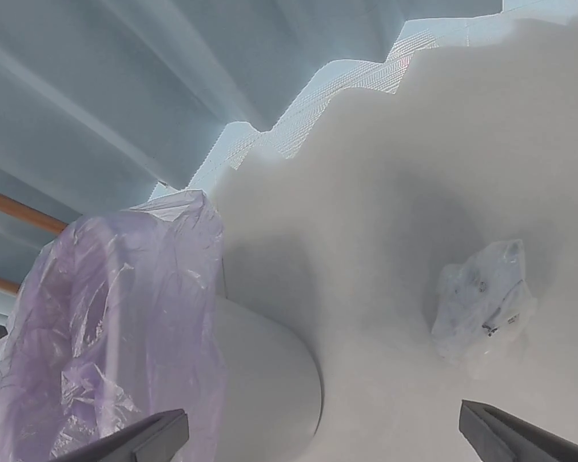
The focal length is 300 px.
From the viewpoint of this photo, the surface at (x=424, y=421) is 22.0 cm away.
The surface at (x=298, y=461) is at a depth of 26.4 cm.
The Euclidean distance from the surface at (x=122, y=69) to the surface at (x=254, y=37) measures 20.9 cm.
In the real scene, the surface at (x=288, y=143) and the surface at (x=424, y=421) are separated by 44.3 cm, point to point.
